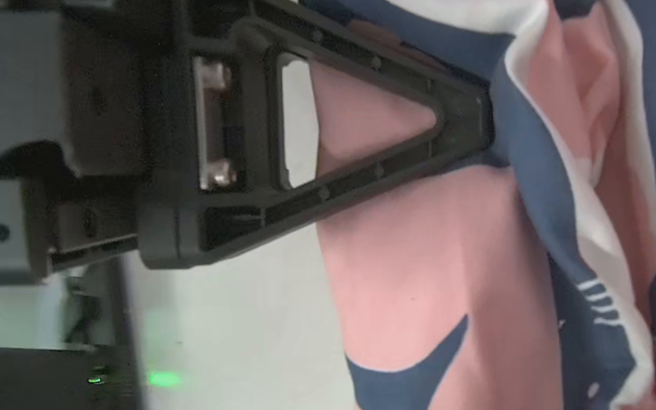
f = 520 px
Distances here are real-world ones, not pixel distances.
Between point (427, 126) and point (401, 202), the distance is 2.0 cm.
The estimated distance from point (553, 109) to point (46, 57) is 10.0 cm.
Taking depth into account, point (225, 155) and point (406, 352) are 6.3 cm apart.
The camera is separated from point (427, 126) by 12.8 cm.
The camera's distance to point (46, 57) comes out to 10.5 cm.
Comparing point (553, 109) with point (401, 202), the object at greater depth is point (401, 202).
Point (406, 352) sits 12.3 cm from the camera.
